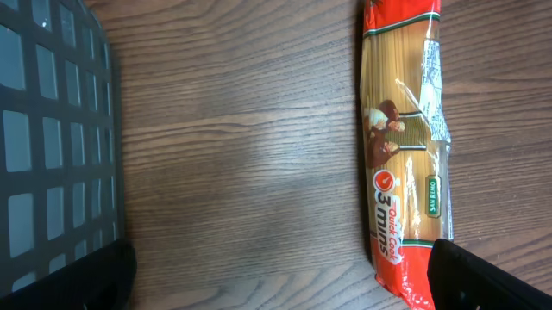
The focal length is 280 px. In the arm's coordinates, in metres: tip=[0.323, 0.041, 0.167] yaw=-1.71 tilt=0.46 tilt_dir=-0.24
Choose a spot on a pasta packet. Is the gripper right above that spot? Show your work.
Pasta packet: at (407, 136)
Where the gripper would land: (267, 191)
Gap right in the picture ~ 0.111 m
Gap up in the picture ~ 0.051 m
Picture right, in the arm's axes = (cos(yaw), sin(yaw)) = (cos(-1.71), sin(-1.71)) = (-0.139, -0.990)
Picture up, in the arm's axes = (-sin(yaw), cos(yaw)) = (0.990, -0.139)
Move = gap right * picture right + gap up * picture up = 0.111 * (-0.139, -0.990) + 0.051 * (0.990, -0.139) = (0.035, -0.117) m
Goal = tip + move = (0.323, 0.041) + (0.035, -0.117) = (0.358, -0.076) m
Distance to move = sqrt(0.035**2 + (-0.117)**2) = 0.122 m
Lined up (within 0.02 m)? 0.122 >= 0.02, so no
